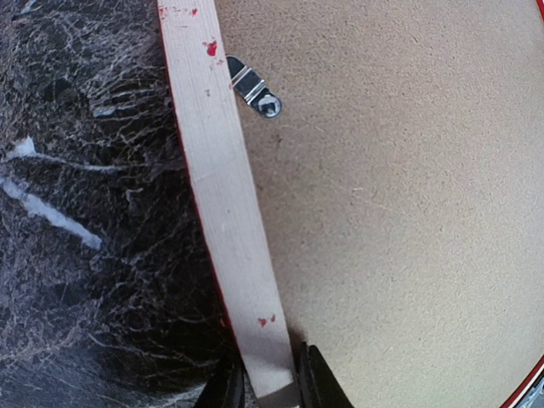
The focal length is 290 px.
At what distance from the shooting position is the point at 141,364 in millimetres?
89

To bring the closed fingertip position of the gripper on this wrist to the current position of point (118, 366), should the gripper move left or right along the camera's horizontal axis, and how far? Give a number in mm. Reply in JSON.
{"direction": "left", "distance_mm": 56}

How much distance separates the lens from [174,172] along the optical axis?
8.7 cm

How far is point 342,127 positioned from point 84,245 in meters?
0.09

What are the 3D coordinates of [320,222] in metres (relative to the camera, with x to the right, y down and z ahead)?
(0.018, 0.006, 0.095)

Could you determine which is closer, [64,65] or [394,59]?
[64,65]

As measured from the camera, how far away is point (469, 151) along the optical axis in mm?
110

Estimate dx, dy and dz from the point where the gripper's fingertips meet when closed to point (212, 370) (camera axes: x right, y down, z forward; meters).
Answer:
(-0.022, 0.008, 0.004)

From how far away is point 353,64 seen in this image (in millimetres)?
92

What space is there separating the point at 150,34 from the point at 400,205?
0.352 feet

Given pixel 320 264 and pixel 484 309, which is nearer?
pixel 320 264

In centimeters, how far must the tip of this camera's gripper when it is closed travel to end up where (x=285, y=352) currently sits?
0.7

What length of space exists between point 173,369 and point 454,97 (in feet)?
0.53

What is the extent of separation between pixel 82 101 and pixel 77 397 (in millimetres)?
111

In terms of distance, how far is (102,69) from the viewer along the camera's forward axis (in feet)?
0.25

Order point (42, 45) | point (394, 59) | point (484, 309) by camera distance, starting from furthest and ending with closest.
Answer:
point (484, 309) → point (394, 59) → point (42, 45)

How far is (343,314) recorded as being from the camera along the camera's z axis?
0.333 ft

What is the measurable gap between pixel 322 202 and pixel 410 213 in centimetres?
3.9

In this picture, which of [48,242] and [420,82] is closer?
[48,242]

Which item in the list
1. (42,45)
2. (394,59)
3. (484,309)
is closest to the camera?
(42,45)

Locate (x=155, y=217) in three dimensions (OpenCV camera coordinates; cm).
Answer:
(-3.4, 0.4, 8.6)

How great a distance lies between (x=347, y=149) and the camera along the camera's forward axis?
9.5 cm

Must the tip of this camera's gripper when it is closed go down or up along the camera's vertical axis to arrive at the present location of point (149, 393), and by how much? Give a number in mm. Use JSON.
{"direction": "down", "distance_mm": 19}

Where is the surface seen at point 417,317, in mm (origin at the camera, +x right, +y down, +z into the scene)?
(69, 50, 112)

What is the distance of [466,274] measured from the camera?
11.7 centimetres

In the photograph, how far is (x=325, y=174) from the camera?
0.09m

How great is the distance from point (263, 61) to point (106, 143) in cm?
5.5
